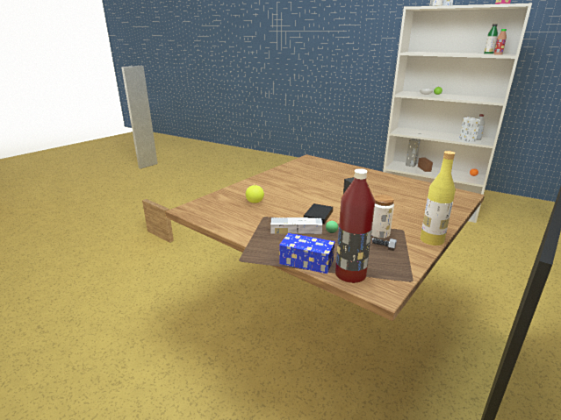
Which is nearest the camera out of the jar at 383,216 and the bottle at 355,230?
The bottle

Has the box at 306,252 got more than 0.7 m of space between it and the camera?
Yes

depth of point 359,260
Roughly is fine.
1.00 m

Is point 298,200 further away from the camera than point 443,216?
Yes

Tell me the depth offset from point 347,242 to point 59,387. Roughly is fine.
0.53 m

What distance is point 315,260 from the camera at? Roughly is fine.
1.07 m

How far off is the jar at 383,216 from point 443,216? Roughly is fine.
0.18 m

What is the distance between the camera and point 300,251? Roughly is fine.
1.07 m

